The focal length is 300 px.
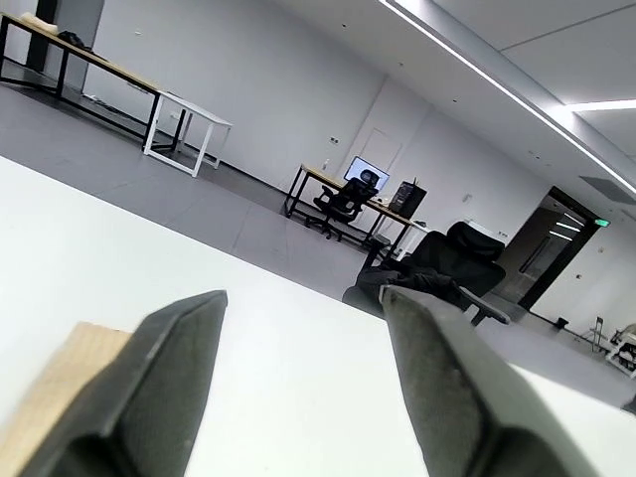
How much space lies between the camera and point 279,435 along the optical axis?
0.220 metres

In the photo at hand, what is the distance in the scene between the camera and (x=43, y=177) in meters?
0.370

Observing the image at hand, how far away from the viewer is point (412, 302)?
7.9cm

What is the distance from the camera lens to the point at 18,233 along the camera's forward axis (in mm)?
273

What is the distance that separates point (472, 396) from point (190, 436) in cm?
6.4

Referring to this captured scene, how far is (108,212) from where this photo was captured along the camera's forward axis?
377 mm

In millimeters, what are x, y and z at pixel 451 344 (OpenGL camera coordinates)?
(29, -17, -64)

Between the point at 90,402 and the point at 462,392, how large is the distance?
6.8cm

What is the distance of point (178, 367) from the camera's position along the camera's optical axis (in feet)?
0.224

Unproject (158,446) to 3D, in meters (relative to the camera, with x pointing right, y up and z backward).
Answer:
(-0.031, -0.036, -0.060)

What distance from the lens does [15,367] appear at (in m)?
0.176

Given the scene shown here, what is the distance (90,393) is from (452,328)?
7.3cm

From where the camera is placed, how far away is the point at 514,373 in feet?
0.196

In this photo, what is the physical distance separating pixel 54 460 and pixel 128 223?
15.34 inches

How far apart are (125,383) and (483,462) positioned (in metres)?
0.065

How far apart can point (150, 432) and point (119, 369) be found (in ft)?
0.044

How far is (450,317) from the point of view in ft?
0.231

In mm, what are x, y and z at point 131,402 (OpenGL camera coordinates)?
(-32, -24, -53)
